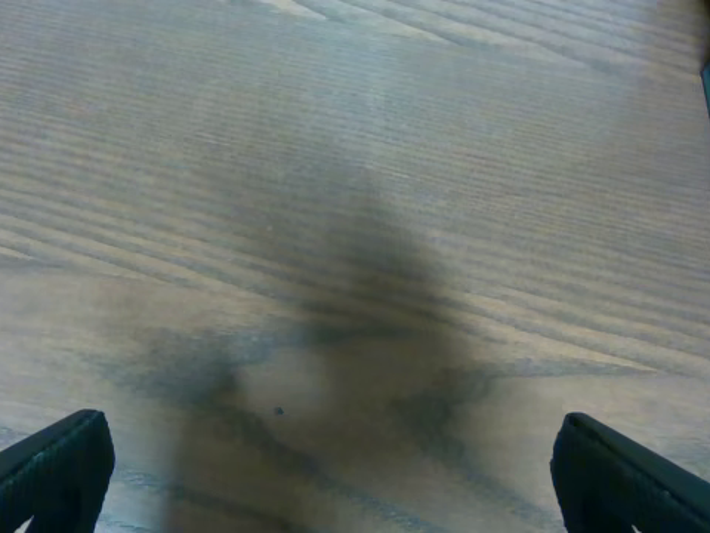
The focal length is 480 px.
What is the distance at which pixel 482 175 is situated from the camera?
24.5 centimetres

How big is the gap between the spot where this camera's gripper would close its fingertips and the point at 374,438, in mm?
95

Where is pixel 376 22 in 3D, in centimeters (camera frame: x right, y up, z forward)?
(1.2, 14.4, 28.4)

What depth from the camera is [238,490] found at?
170mm

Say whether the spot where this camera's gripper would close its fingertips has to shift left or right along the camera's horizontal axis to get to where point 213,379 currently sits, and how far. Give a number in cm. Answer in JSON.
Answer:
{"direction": "left", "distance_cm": 4.9}

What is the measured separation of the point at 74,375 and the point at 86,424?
112 mm

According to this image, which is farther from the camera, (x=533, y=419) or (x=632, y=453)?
(x=533, y=419)

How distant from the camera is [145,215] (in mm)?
211

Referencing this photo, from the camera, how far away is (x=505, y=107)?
26.8 centimetres

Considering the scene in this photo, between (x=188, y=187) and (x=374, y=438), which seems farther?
(x=188, y=187)

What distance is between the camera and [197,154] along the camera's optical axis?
0.23 m

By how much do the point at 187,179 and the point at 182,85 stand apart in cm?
6.0

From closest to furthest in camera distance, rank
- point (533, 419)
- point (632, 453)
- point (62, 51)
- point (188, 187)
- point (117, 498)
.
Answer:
point (632, 453), point (117, 498), point (533, 419), point (188, 187), point (62, 51)

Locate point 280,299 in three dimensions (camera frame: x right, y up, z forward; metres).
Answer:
(-0.032, -0.014, 0.203)

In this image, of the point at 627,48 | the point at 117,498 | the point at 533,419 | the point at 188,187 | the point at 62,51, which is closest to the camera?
the point at 117,498

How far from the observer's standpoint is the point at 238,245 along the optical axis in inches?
8.30

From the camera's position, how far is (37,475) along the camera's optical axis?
0.07m

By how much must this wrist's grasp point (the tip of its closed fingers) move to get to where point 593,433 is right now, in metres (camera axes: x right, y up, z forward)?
(0.048, 0.005, -0.009)

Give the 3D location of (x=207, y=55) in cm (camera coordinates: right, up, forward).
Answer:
(-8.0, 11.5, 25.7)

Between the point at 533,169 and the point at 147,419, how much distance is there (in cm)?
21.4

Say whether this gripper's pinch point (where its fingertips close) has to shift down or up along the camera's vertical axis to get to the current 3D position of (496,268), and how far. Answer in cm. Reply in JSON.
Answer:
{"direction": "up", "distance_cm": 3.3}

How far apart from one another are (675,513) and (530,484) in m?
0.13

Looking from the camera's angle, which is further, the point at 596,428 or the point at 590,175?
the point at 590,175

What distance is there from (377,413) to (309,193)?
0.10 metres

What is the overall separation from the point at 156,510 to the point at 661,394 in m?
0.21

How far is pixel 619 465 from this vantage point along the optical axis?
0.252 ft

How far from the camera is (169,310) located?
0.637ft
